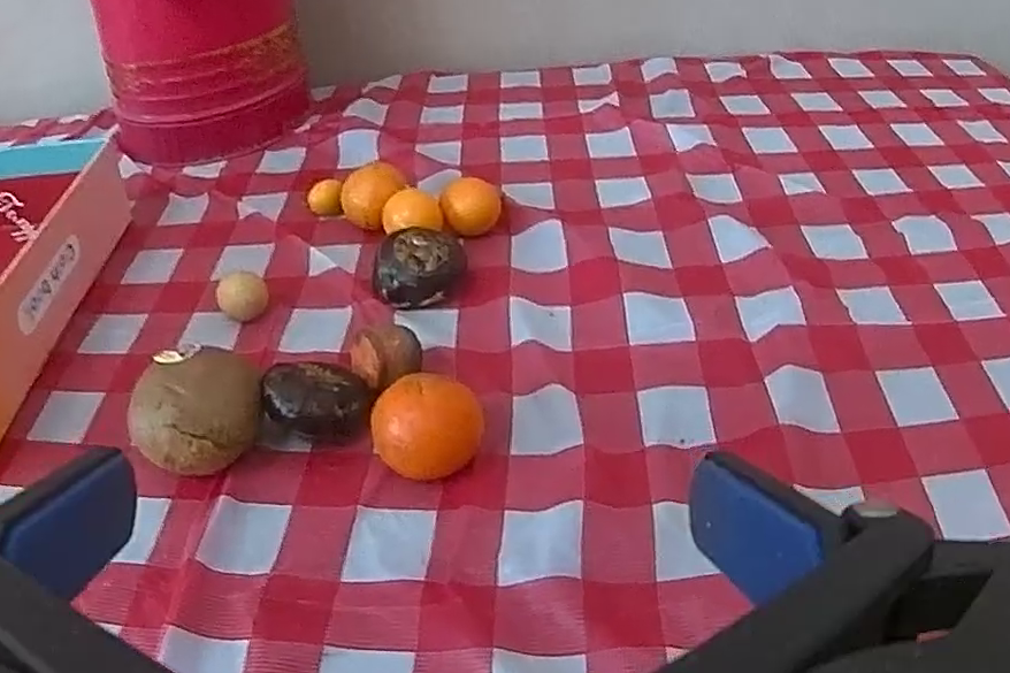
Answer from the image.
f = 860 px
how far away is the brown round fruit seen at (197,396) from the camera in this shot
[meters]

~0.318 m

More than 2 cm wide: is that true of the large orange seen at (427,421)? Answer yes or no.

Yes

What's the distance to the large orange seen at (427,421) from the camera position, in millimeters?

~305 mm

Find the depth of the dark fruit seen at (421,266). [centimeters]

~40.3 cm

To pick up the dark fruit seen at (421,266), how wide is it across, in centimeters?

~4.4 cm

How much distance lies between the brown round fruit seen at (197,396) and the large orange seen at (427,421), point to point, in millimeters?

~89 mm

